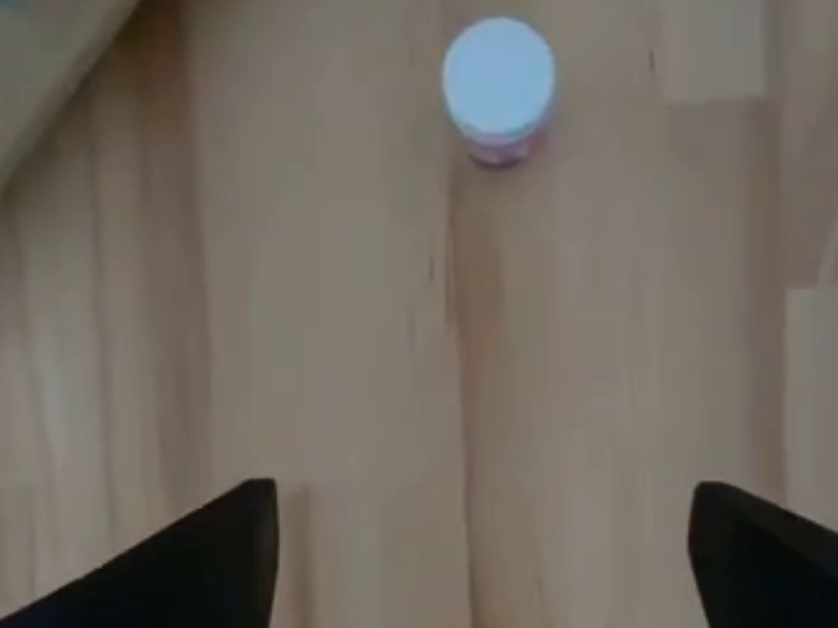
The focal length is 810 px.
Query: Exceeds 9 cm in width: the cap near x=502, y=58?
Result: Nope.
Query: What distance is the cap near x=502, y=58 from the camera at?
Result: 26.9 cm.
